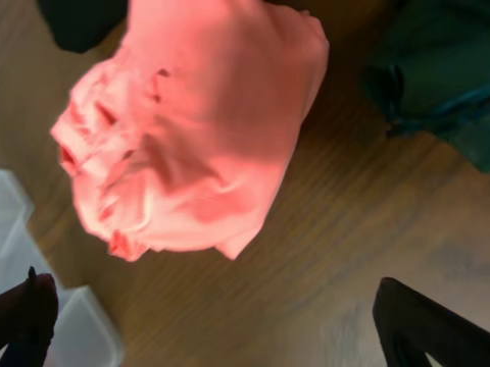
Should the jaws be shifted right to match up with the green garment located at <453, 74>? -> Yes.
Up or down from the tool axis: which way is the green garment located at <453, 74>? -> Up.
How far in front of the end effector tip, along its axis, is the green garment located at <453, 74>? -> 6.2 centimeters.
